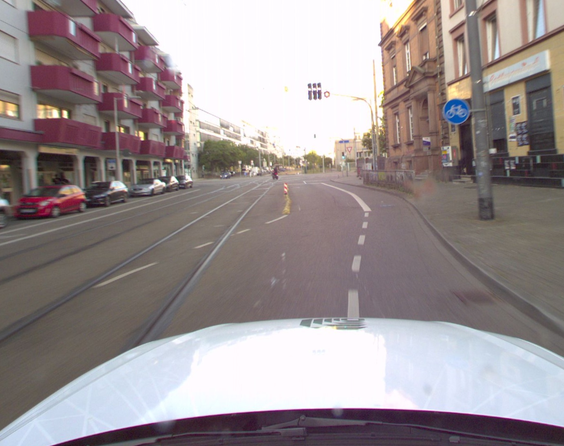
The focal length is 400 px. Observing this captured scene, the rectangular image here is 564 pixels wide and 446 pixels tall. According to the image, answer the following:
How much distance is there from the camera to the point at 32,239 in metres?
12.6

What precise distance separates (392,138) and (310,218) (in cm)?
2007

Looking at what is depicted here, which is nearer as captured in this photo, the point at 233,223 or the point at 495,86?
the point at 233,223

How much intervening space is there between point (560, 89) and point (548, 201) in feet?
13.9

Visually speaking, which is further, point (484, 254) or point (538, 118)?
point (538, 118)

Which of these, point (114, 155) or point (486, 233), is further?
point (114, 155)

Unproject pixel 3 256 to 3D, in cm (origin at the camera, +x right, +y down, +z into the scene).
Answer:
(-596, 65, 957)

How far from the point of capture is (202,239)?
9501 mm

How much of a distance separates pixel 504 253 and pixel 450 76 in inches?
633

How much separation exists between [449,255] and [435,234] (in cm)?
166

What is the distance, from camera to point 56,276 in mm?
6943

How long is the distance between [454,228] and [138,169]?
46448 millimetres

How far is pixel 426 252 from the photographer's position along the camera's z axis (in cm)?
704

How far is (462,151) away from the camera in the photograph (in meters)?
18.6

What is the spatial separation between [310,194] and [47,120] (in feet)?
47.1

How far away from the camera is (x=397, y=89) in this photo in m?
27.1

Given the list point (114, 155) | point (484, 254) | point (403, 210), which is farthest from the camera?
point (114, 155)

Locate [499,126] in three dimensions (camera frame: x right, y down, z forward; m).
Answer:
(9.07, -3.89, 15.12)

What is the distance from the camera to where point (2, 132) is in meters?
18.7

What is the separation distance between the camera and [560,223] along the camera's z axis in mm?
7511

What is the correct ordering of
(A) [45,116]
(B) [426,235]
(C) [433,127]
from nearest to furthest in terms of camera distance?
(B) [426,235] < (C) [433,127] < (A) [45,116]

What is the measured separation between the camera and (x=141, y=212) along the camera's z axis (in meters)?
18.8

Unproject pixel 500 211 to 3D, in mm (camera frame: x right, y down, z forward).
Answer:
(5653, -271, 9660)
